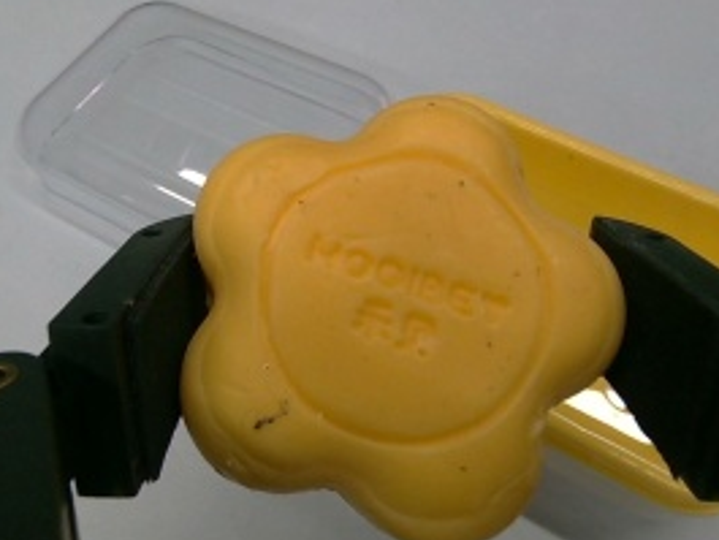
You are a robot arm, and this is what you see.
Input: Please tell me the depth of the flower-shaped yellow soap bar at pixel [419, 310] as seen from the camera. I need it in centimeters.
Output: 7.1
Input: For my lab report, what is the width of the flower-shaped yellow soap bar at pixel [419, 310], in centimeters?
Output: 5.5
